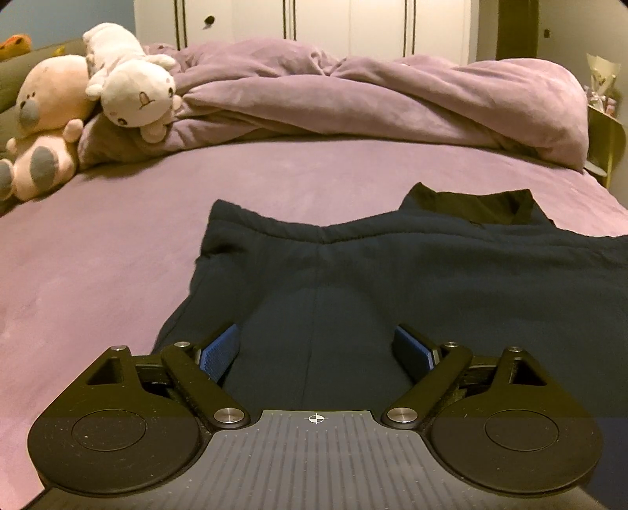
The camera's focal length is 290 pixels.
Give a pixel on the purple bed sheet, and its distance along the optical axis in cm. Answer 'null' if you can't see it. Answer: (117, 243), 30.2 centimetres
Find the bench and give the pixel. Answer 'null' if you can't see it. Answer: null
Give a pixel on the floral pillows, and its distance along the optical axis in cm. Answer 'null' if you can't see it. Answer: null
